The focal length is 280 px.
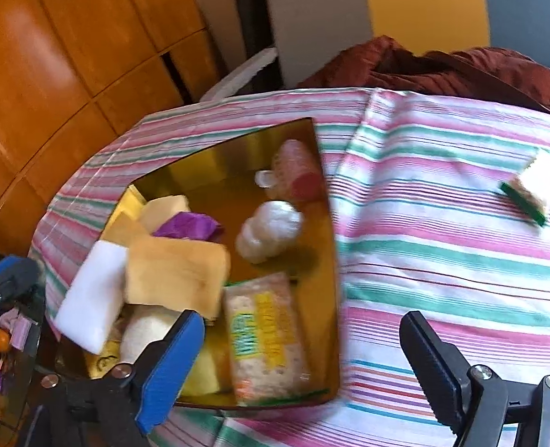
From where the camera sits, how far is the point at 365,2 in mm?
652

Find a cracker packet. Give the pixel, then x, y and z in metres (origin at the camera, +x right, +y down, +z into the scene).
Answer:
[266,336], at (-0.006, 0.072, 0.170)

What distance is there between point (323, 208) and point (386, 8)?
31.72 inches

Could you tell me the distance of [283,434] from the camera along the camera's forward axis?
0.146 metres

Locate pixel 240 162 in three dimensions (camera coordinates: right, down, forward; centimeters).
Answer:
(-4.3, -7.6, 34.4)

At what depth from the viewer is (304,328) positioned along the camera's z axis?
198 mm

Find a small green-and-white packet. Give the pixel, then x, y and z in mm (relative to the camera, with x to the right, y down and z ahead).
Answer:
[536, 185], at (243, -40, 177)

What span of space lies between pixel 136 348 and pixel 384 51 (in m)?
0.636

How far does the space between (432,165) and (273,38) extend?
102.2 cm

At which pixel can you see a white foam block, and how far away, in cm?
(92, 295), 19.4 cm

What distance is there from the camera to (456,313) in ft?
0.520

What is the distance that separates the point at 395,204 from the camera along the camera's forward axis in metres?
0.239

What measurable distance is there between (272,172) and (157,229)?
139mm

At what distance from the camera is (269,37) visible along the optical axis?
0.976 m

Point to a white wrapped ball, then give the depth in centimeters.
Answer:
(268,228), 22.4 centimeters

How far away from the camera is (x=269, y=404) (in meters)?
0.141

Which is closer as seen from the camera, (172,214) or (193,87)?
(172,214)

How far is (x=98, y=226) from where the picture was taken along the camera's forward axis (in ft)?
1.444

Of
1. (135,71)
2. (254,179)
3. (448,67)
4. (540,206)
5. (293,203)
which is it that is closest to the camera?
(540,206)

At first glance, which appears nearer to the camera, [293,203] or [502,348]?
[502,348]

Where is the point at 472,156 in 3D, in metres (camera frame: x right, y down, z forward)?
(0.214, -0.077, 0.247)

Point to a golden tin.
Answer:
[332,263]
